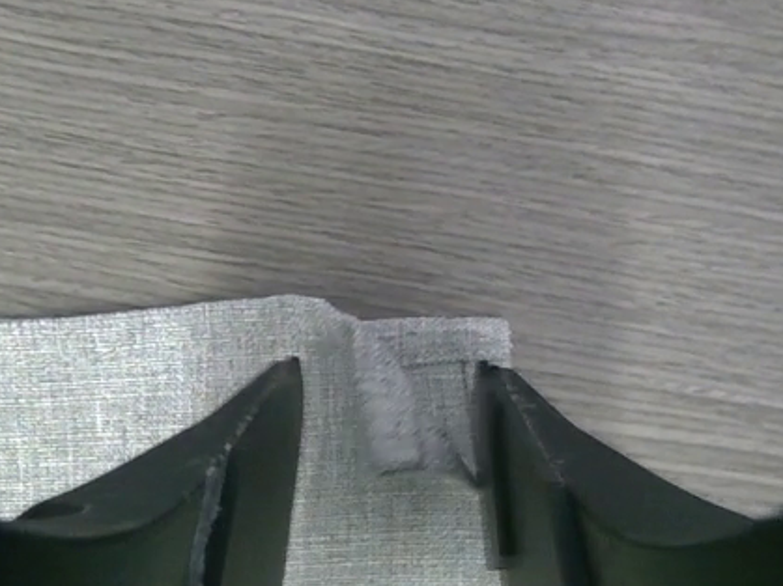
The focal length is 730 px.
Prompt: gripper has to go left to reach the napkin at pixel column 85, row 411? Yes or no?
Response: Yes

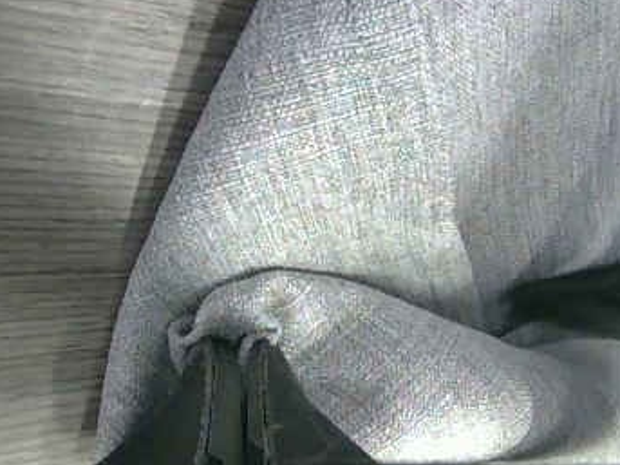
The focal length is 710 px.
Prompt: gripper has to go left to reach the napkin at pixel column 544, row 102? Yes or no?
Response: No

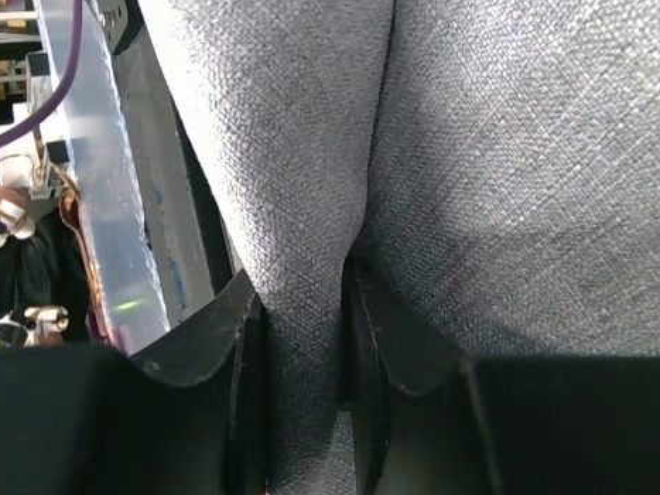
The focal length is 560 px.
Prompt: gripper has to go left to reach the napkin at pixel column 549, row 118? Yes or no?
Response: No

